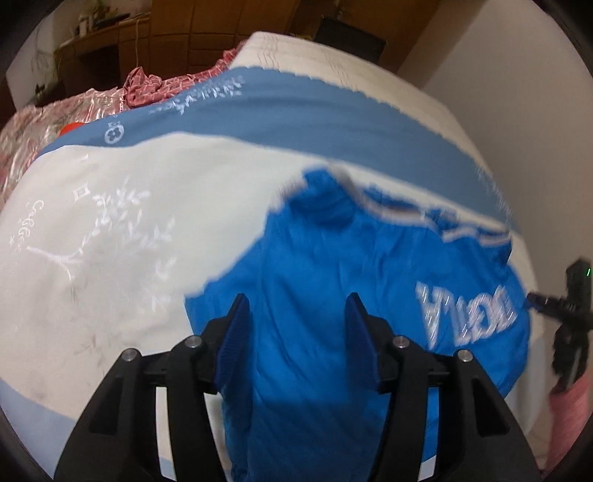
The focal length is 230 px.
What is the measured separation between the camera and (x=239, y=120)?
10.70 inches

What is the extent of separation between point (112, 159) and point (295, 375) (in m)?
0.302

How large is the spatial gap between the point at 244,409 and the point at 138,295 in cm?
12.3

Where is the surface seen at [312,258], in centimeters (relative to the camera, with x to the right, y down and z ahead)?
(1.2, 1.0, 17.5)

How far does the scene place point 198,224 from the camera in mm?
195

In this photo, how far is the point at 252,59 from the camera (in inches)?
15.73

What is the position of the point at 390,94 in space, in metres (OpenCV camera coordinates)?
(0.278, -0.451, 0.528)

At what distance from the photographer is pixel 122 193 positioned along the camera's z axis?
18.4 cm

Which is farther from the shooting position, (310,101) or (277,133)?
(310,101)

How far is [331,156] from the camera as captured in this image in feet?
0.947

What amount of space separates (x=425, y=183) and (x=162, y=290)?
41.0cm

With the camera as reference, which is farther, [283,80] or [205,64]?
[205,64]

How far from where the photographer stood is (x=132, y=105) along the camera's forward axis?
1.738 ft

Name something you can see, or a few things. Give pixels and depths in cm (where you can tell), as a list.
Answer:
- bed cover (111, 230): 16.5 cm
- blue jacket (333, 281)
- slate-blue band (296, 111)

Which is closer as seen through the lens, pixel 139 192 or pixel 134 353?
pixel 134 353

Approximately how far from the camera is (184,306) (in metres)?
0.162

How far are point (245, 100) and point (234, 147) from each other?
0.123m

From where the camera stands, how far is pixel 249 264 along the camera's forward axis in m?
0.169
